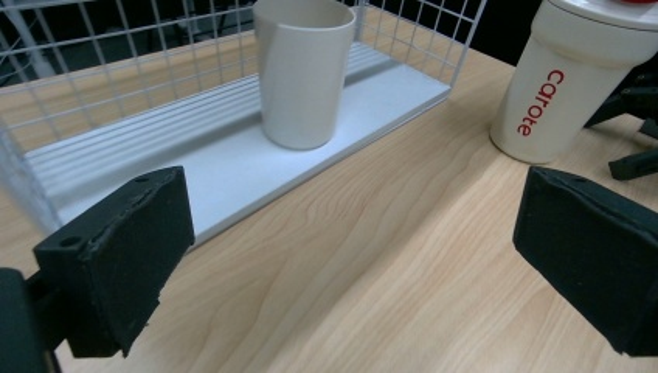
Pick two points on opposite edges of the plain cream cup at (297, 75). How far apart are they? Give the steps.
Real size ≈ 6.3 cm
Edges: (259, 75), (345, 75)
Apparent size = 345 − 259 = 86 px
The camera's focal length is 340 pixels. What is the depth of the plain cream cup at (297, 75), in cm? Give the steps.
Depth = focal length × real size ÷ apparent size = 340 × 6.3 ÷ 86 = 24.9 cm
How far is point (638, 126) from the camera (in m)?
0.408
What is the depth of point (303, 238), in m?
0.242
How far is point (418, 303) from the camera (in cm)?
21.6
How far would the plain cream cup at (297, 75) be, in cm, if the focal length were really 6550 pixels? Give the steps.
Depth = focal length × real size ÷ apparent size = 6550 × 6.3 ÷ 86 = 479.8 cm
